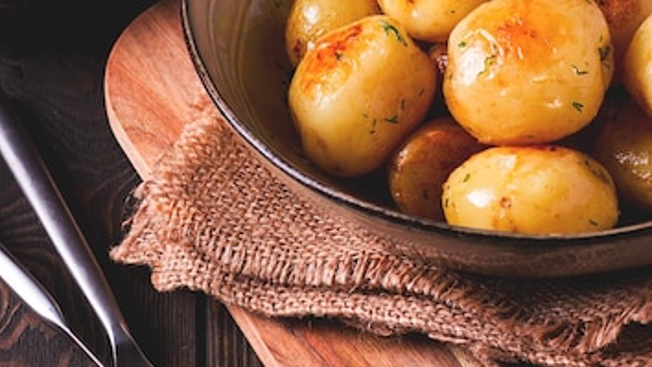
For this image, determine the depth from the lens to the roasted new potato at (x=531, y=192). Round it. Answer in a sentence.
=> That's 64 cm.
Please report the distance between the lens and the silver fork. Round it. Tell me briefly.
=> 70 cm from the camera.
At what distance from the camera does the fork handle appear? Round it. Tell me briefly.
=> 76 cm from the camera.
